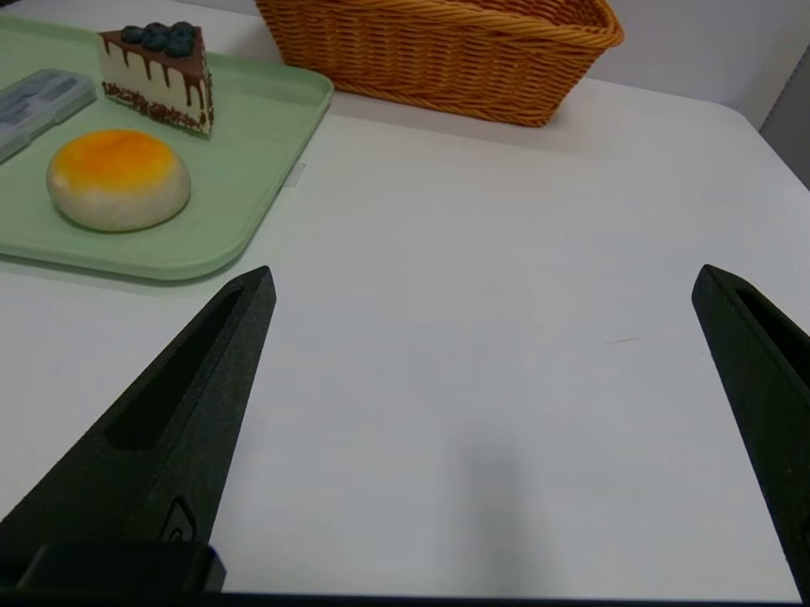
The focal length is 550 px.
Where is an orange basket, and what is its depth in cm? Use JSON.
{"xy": [484, 60], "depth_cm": 40.7}
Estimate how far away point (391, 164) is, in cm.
37.1
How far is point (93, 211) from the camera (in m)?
0.259
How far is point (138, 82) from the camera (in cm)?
34.7
